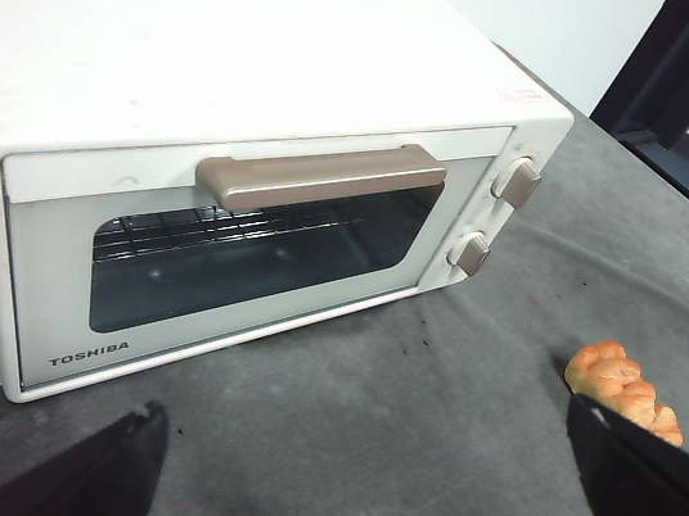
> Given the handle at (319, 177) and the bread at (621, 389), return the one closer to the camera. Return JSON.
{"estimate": "handle"}
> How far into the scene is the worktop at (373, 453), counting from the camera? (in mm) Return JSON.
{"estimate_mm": 398}
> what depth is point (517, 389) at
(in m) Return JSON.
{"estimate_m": 0.484}
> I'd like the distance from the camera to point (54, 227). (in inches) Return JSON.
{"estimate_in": 10.0}
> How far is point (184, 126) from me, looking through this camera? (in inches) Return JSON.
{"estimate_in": 9.8}
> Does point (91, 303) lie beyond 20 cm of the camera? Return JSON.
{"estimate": true}
